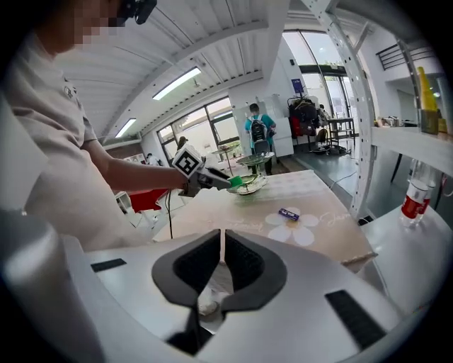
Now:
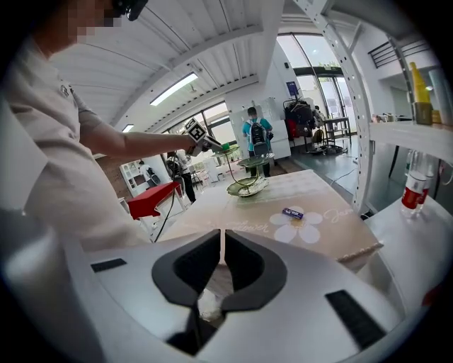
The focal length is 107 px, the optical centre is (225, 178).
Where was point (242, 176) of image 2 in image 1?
[242, 173]
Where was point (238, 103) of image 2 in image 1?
[241, 99]
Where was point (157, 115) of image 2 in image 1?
[160, 109]
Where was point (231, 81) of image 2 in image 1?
[235, 77]
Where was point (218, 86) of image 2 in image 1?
[222, 81]
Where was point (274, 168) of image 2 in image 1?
[276, 166]
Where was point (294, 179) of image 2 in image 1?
[293, 178]
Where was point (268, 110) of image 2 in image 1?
[272, 107]
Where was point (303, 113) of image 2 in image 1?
[307, 112]
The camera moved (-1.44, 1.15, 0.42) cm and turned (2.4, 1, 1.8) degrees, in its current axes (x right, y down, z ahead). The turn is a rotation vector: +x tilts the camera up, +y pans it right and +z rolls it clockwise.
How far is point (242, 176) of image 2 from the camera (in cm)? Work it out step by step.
Same point in image 1: (242, 173)
Lens distortion: small
With the camera's turn undone = (242, 173) rotated by (-2.4, -1, -1.8) degrees = (240, 177)
Parallax in x = 240 - 242 = -2 px, too small to triangulate
Estimated depth ~ 319.2 cm
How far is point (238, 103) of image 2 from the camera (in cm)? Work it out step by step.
Same point in image 1: (241, 99)
Lens distortion: too large to triangulate
Estimated depth ~ 293.5 cm
